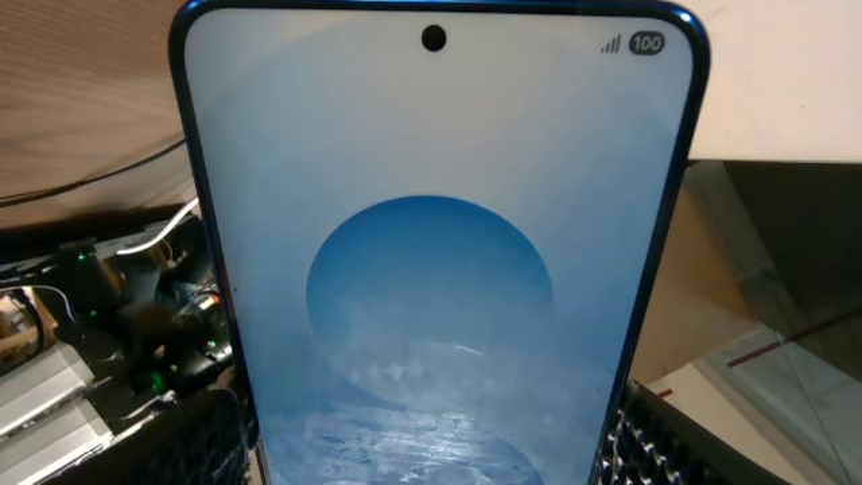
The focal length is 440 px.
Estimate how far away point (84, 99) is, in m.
0.279
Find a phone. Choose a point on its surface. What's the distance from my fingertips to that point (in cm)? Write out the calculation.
Where the fingertips would meet: at (430, 397), depth: about 9.5 cm
Phone: at (438, 142), depth: about 6.7 cm
Ahead = object depth - fingertip depth = 6.7 - 9.5 = -2.8 cm
Right of the fingertips: about 0.2 cm
Down from the fingertips: about -4.9 cm
Distance = sqrt(ahead^2 + right^2 + down^2) = sqrt((-2.8)^2 + 0.2^2 + (-4.9)^2) = 5.6 cm
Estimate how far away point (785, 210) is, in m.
0.772
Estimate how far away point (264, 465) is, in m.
0.099
